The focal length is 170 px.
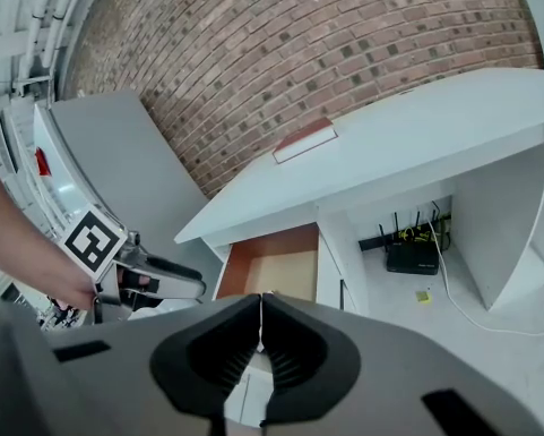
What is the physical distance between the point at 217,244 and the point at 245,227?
12.7 cm

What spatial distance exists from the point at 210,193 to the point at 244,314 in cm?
107.2

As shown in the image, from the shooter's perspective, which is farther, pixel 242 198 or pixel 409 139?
pixel 242 198

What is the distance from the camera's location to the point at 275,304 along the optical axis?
3.41 inches

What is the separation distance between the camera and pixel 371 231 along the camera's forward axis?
33.19 inches

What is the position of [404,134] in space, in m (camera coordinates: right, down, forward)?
(0.204, -0.126, 0.210)

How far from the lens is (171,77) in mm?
660

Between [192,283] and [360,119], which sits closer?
[192,283]

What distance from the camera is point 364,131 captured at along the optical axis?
1.016 ft

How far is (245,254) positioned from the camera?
55.2 cm

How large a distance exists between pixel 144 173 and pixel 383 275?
128.1 centimetres

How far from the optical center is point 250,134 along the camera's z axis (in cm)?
78.0

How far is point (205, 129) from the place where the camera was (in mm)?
812

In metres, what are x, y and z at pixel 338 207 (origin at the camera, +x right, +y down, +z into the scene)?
(0.119, -0.018, 0.294)

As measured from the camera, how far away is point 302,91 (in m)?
0.61

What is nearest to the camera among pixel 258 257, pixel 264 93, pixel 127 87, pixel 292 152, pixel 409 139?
pixel 409 139

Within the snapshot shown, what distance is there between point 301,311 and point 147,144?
102.0 cm

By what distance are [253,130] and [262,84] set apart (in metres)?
0.22

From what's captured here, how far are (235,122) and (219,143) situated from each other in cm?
14.7

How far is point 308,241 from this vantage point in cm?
43.7

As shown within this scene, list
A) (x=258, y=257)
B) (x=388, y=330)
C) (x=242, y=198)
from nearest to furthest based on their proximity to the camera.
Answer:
(x=388, y=330) < (x=242, y=198) < (x=258, y=257)

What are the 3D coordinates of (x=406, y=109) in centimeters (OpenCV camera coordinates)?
(31.6, -24.8, 29.9)
